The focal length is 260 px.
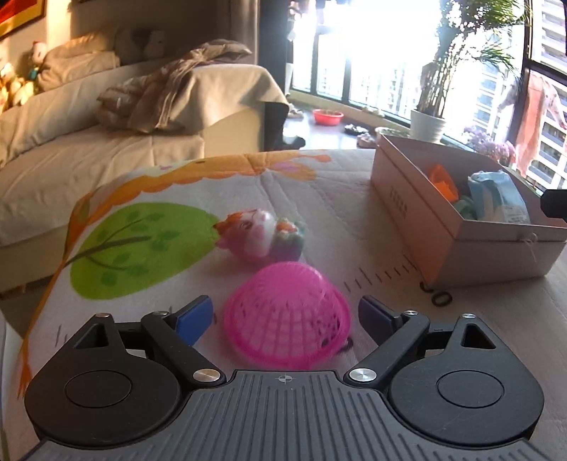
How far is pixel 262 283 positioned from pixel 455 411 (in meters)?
0.115

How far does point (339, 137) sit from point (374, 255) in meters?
2.328

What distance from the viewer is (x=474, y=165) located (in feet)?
1.016

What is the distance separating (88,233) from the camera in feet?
0.769

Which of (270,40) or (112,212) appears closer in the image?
(112,212)

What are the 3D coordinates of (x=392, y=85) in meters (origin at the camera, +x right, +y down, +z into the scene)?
(1.126, -1.544, 2.280)

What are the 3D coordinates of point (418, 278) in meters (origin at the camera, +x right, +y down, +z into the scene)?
(0.112, 0.037, 0.200)

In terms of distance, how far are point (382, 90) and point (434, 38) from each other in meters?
1.020

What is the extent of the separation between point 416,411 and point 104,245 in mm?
266

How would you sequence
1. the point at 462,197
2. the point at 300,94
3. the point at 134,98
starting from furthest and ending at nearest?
the point at 300,94 > the point at 134,98 > the point at 462,197

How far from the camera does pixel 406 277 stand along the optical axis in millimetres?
202

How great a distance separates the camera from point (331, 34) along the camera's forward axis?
102.90 inches

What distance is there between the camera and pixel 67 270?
0.187 metres

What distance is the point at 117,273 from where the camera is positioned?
0.188 meters

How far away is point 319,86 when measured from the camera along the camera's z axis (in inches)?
125.71

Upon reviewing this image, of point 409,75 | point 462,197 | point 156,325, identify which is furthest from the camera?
point 409,75

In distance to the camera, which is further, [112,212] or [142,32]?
[142,32]

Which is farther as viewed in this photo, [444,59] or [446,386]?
[444,59]

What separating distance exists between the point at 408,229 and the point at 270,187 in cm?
16.0

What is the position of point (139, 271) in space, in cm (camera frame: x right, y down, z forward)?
(-11.7, 3.0, 19.2)

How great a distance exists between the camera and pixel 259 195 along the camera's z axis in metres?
0.293

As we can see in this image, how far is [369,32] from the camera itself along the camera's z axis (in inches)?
85.19

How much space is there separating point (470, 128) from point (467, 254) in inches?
70.82
